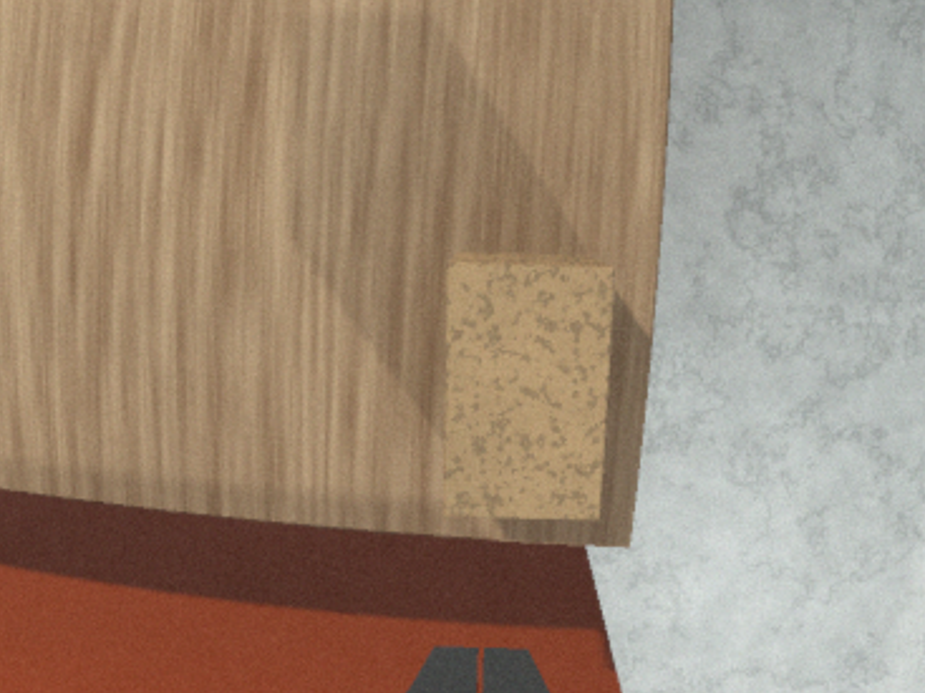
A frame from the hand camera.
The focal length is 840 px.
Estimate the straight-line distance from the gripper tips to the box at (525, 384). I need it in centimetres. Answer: 22.3 cm.
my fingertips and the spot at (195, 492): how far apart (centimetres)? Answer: 35.7 cm.
